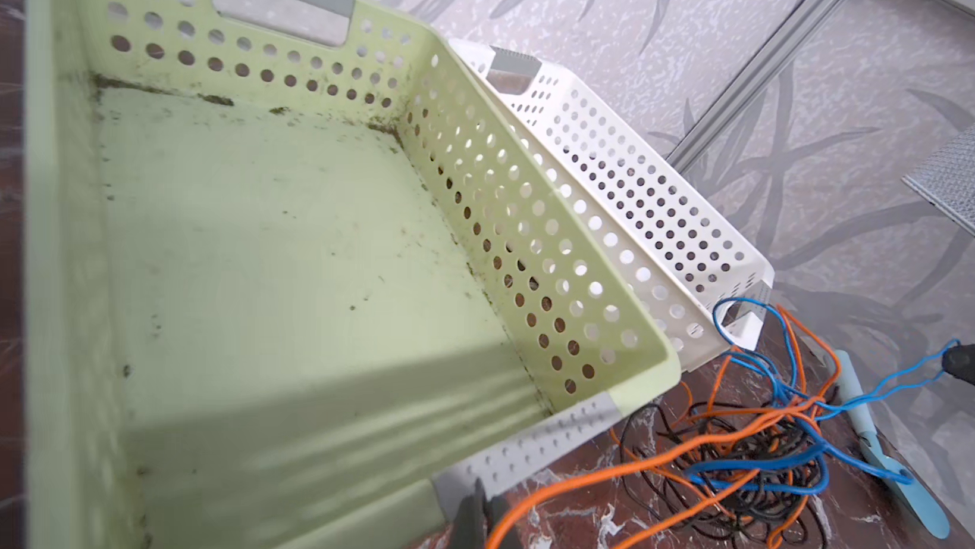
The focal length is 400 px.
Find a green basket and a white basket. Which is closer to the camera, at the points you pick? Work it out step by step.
Green basket: pixel (327, 294), depth ≈ 21.3 cm
White basket: pixel (684, 259), depth ≈ 42.8 cm
Comparison: 21.3 < 42.8
Answer: green basket
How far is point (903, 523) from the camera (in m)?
0.384
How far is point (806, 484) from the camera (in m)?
0.290
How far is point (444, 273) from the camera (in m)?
0.268
